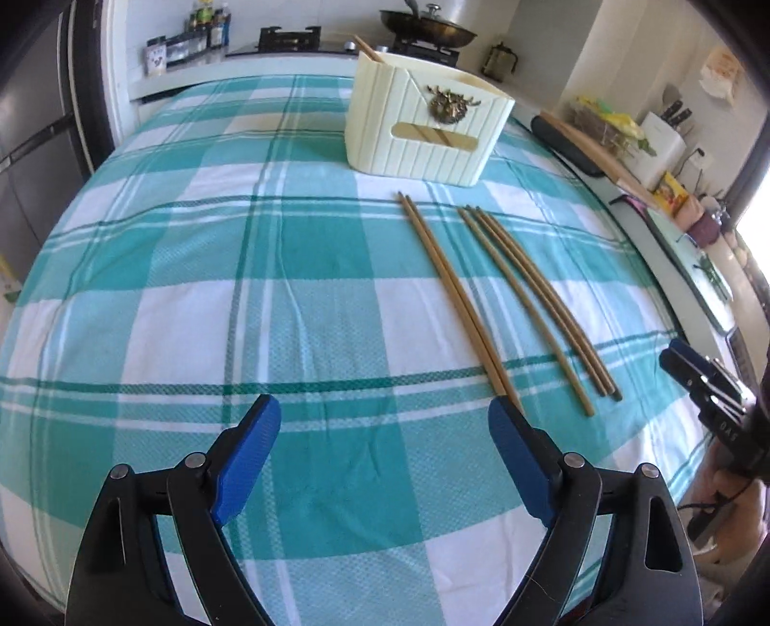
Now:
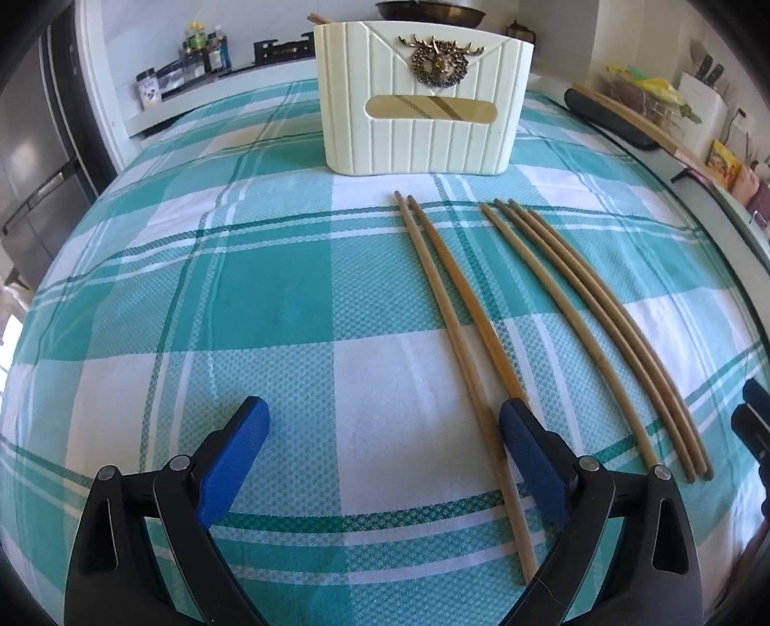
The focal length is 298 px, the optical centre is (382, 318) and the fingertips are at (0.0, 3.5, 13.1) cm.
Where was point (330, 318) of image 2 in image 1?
[370, 265]
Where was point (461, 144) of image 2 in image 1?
[448, 163]
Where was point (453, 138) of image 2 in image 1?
[444, 159]
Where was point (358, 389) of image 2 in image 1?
[393, 307]
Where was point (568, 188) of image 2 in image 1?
[520, 201]
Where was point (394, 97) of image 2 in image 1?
[412, 125]
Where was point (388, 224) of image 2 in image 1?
[397, 212]
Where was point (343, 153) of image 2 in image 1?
[365, 157]
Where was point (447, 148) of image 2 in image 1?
[439, 165]
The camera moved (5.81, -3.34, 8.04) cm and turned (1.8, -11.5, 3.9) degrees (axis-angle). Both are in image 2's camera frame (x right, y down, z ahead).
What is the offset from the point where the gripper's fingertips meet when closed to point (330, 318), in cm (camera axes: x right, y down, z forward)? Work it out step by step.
In image 1: (370, 265)
Lens distortion: small
Corrected for the turn = (370, 265) rotated by (-1.8, 11.5, -3.9) degrees = (427, 273)
Shift in x = 427 - 330 = 97 px
Pixels from centre = 427 - 382 = 45 px
Depth = (focal length · move right - pixels from centre · move ahead) / shift = (298 · 5.81 - 45 · 8.04) / 97 = (1731.38 - 361.8) / 97 = 1369.58 / 97 = 14.1 cm
Right of the camera = (x - centre x) · depth / focal length = (330 - 382) · 14.1 / 298 = -2.5 cm
Down from the camera = (y - centre y) · depth / focal length = (318 - 318) · 14.1 / 298 = 0.0 cm
From the fingertips = (right, down, depth) - fingertips = (-2.5, 0.0, 14.1) - (0.0, 3.5, 13.1) = (-2.5, -3.5, 1.0) cm
Between the fingers? no
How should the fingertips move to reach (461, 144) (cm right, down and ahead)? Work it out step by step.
In image 1: (448, 163)
Lens distortion: large, but it mostly cancels out here
Corrected for the turn = (448, 163) rotated by (-1.8, 11.5, -3.9) degrees = (502, 159)
Shift in x = 502 - 461 = 41 px
Pixels from centre = 502 - 382 = 120 px
Depth = (focal length · move right - pixels from centre · move ahead) / shift = (298 · 5.81 - 120 · 8.04) / 41 = (1731.38 - 964.8) / 41 = 766.58 / 41 = 18.7 cm
Right of the camera ≈ 5.8 cm
Down from the camera ≈ -12.9 cm
From the fingertips = (right, down, depth) - fingertips = (5.8, -12.9, 18.7) - (0.0, 3.5, 13.1) = (5.8, -16.4, 5.6) cm
Between the fingers? no
